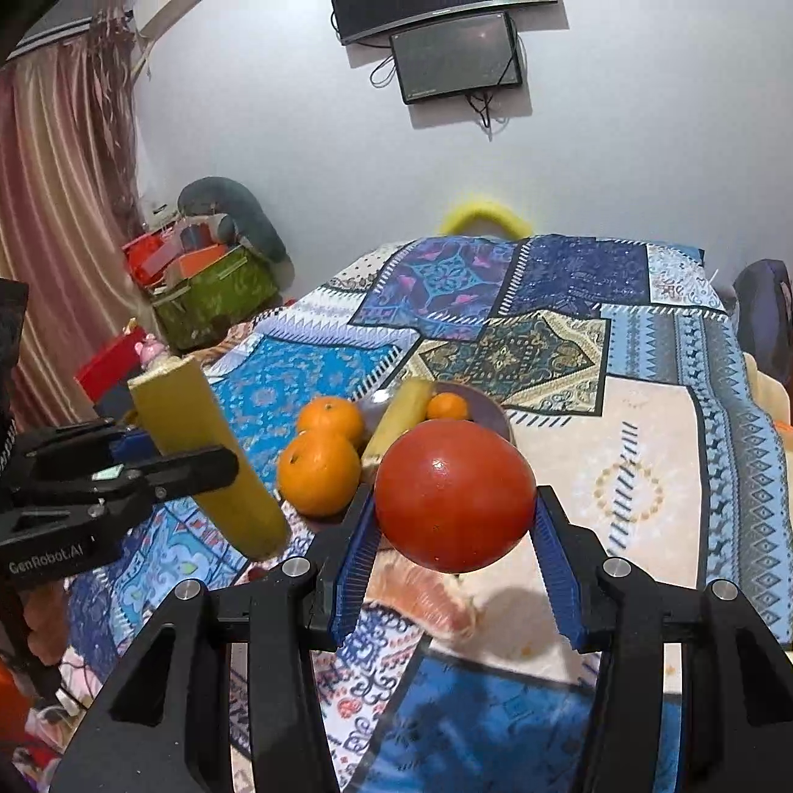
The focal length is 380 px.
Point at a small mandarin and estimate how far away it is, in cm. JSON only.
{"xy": [448, 407], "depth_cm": 31.8}
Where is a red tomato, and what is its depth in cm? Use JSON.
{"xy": [455, 495], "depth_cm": 9.4}
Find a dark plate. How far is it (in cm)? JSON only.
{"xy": [495, 409], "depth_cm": 32.9}
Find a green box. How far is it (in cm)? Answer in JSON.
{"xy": [214, 299], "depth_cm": 125.4}
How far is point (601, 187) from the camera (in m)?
1.046
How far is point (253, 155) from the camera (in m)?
1.185
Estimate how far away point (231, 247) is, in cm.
132.8
